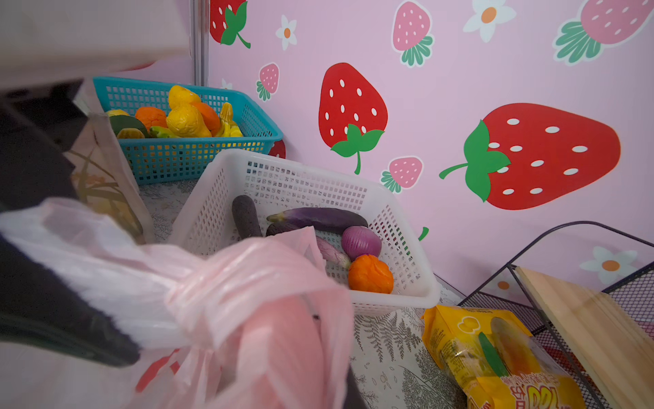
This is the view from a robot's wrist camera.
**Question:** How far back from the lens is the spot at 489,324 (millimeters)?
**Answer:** 328 mm

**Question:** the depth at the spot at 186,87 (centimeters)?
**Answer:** 56.9 cm

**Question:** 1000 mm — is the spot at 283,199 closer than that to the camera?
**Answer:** Yes

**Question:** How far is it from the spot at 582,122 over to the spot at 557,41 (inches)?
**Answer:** 4.5 in

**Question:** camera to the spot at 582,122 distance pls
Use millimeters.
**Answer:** 331 mm

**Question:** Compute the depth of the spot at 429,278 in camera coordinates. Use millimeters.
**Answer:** 326 mm

